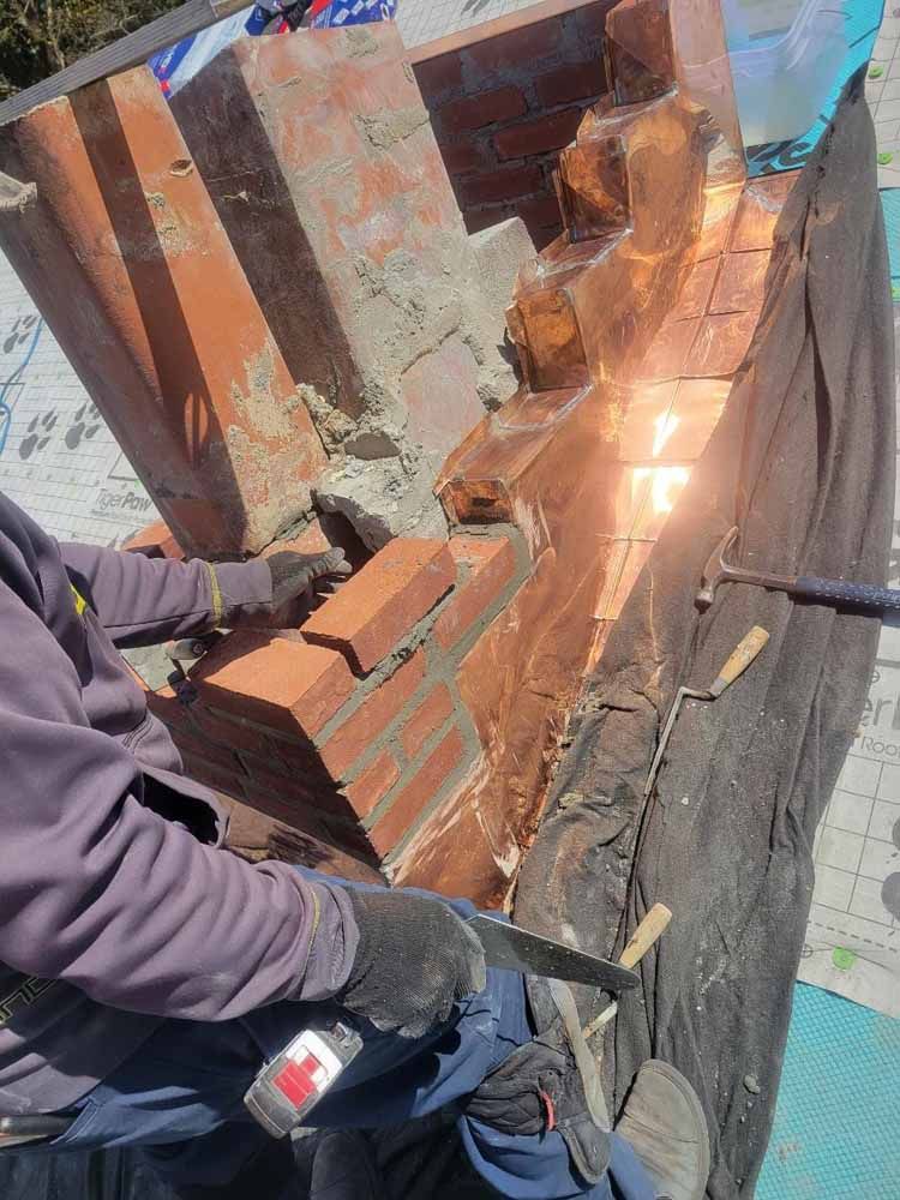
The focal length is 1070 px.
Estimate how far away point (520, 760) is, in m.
1.370
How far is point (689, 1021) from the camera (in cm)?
122.7
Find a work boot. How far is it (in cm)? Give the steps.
Pixel: (551, 1084)
Edge pixels: (527, 976), (585, 1182)
Span in the image = sqrt((585 - 527)^2 + (1182 - 976)^2) = 214 px
Real span ≈ 24.1 cm
Depth = focal length * real span / span in the image = 1070 * 24.1 / 214 = 120.5 cm
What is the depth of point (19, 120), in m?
0.967
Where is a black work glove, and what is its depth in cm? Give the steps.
Pixel: (409, 961)
Edge pixels: (399, 892), (421, 1036)
Span in the image = sqrt((421 - 399)^2 + (1036 - 892)^2) = 146 px
Real span ≈ 14.1 cm
Depth = focal length * real span / span in the image = 1070 * 14.1 / 146 = 103.3 cm
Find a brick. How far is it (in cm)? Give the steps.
Pixel: (275, 682)
Edge pixels: (197, 670), (349, 694)
Span in the image = sqrt((349 - 197)^2 + (694 - 670)^2) = 154 px
Real span ≈ 15.9 cm
Depth = focal length * real span / span in the image = 1070 * 15.9 / 154 = 110.5 cm
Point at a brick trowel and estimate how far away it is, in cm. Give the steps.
Pixel: (546, 957)
Edge pixels: (466, 923), (636, 985)
Span in the image = sqrt((636 - 466)^2 + (985 - 923)^2) = 181 px
Real span ≈ 19.5 cm
Depth = focal length * real span / span in the image = 1070 * 19.5 / 181 = 115.3 cm
